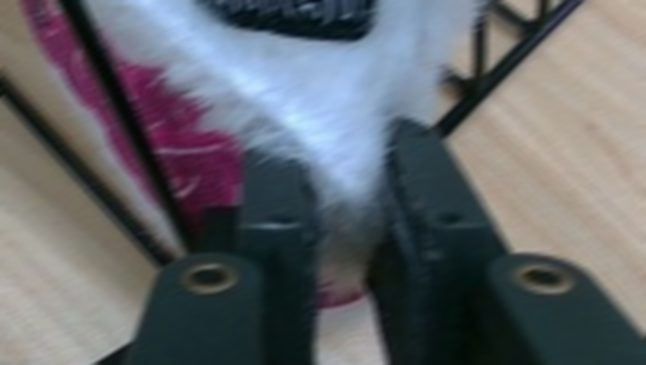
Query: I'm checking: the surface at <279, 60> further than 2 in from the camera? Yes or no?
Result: yes
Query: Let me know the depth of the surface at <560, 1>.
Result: Its depth is about 8.4 in.
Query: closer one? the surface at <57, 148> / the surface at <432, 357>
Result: The surface at <432, 357> is nearer the lens.
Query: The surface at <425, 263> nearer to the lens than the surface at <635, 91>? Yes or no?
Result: yes
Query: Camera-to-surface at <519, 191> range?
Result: 7.3 in or so.
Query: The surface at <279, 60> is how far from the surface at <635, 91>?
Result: Looks like 6.0 in.
